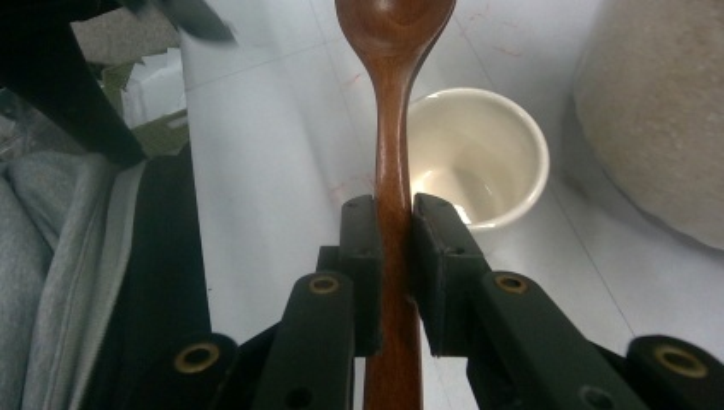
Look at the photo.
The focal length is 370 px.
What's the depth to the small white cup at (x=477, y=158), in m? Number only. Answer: 0.19
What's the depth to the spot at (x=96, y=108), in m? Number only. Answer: 0.41
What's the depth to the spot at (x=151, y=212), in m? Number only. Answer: 0.31
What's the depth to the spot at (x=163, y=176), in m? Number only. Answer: 0.34
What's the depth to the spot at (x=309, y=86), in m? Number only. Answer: 0.25
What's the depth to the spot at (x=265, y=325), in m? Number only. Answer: 0.20
